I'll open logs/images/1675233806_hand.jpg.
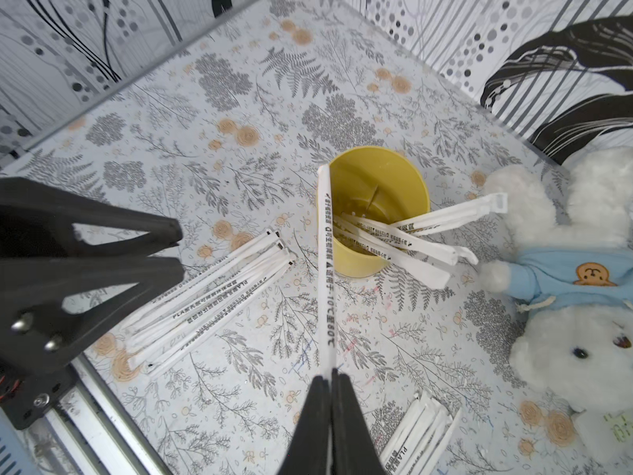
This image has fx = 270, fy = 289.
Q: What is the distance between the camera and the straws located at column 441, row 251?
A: approx. 0.197 m
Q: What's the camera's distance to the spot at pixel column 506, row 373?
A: approx. 0.358 m
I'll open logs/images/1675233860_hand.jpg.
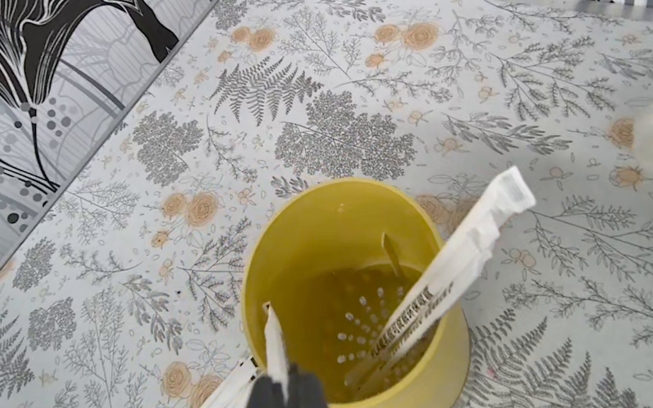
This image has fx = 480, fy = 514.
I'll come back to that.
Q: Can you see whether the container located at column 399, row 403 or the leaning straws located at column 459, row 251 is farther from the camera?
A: the container
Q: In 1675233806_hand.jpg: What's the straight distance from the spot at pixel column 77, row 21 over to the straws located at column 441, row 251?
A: approx. 0.643 m
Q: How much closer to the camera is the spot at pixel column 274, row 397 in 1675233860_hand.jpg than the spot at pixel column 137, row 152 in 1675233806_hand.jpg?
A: 0.360 m
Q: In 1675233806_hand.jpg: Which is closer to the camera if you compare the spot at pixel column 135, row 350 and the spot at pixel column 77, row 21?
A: the spot at pixel column 135, row 350
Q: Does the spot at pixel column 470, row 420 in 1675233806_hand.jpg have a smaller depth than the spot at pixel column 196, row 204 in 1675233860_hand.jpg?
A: yes
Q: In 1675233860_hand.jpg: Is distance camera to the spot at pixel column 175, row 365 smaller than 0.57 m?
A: yes
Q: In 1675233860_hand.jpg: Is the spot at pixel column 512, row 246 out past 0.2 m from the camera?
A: yes
